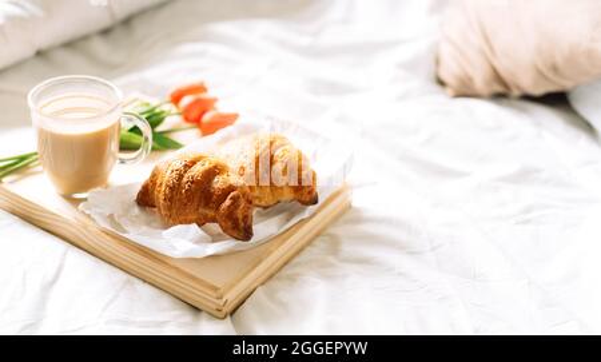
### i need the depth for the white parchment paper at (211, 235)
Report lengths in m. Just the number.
1.136

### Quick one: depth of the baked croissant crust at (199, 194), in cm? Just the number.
111.9

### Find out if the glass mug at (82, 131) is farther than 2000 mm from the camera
no

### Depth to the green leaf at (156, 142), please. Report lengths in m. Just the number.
1.274

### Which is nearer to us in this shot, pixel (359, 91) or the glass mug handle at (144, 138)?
glass mug handle at (144, 138)

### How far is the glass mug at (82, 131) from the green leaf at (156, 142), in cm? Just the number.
13.4

